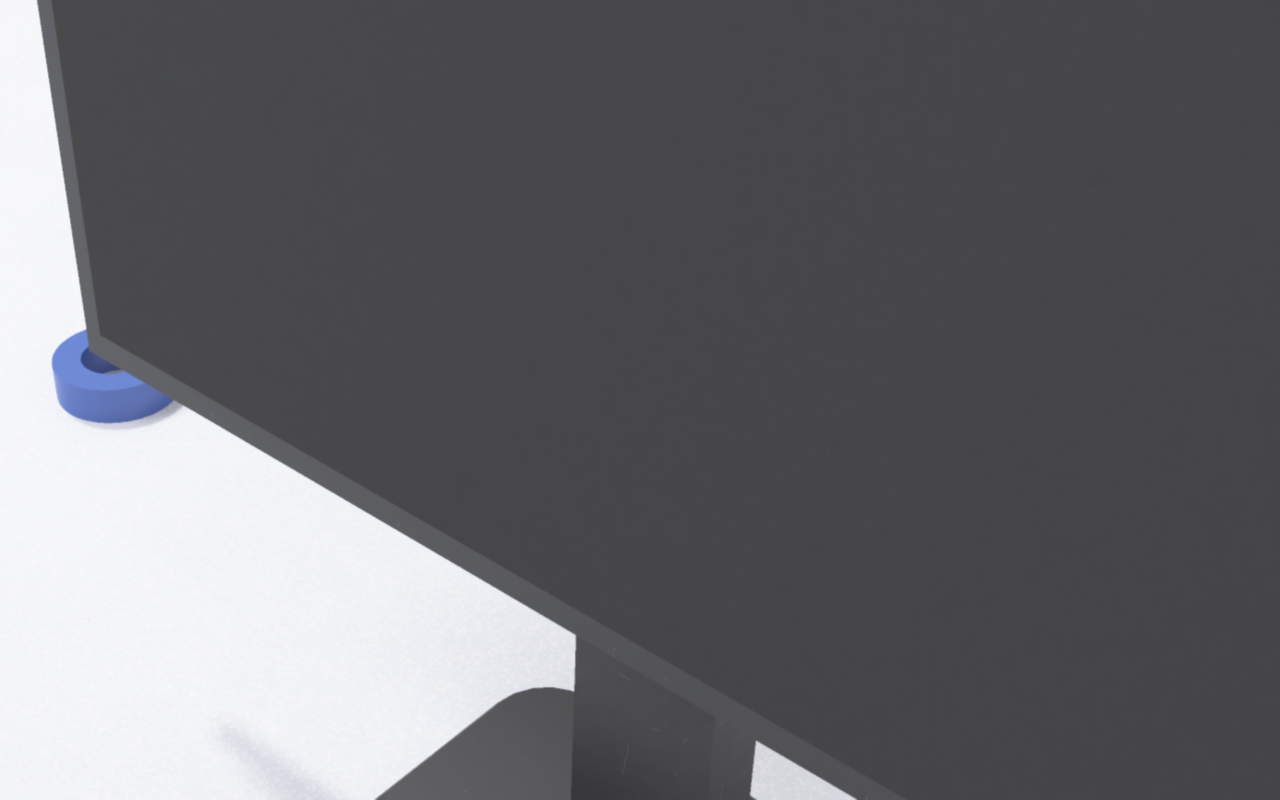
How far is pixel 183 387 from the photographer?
66.2 centimetres

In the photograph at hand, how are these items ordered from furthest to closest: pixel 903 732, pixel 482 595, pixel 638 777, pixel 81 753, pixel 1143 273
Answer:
pixel 482 595 > pixel 81 753 > pixel 638 777 > pixel 903 732 > pixel 1143 273

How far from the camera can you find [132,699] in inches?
29.25

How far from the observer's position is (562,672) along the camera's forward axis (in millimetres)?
766

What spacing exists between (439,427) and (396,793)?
18.4 cm

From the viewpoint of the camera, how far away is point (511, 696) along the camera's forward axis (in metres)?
0.739

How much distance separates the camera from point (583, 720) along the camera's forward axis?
2.005ft

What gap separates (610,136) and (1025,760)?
0.622 feet

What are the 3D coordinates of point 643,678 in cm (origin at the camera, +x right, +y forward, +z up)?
(0.1, 58.1, -8.6)

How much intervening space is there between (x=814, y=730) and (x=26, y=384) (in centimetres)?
53.3

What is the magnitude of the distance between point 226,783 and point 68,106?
0.845 feet

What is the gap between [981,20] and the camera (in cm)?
39.2

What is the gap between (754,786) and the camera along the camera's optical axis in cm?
71.9

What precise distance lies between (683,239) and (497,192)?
6.4 cm

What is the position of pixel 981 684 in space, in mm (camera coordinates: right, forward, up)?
(86, 475, -72)

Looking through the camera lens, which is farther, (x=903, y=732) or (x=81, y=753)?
(x=81, y=753)

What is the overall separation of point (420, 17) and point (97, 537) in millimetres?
403

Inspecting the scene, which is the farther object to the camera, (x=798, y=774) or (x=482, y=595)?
(x=482, y=595)

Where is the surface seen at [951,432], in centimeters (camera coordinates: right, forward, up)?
(7.4, 44.5, -0.8)

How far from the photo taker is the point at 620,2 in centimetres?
45.3

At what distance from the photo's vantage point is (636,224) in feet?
1.583

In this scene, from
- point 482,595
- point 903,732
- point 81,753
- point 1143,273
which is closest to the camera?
point 1143,273
